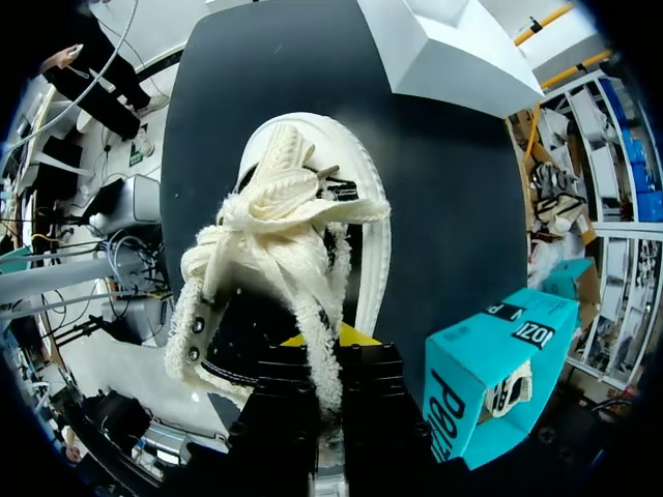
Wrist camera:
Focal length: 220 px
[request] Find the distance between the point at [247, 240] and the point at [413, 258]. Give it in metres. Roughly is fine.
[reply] 0.27 m
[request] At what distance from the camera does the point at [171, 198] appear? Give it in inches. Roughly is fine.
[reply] 10 in
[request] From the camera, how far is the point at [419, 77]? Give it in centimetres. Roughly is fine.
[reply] 24 cm
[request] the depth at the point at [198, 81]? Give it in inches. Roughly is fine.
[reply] 10 in
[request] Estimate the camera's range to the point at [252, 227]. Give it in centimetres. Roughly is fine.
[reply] 9 cm
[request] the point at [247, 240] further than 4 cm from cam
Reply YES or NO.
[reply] YES
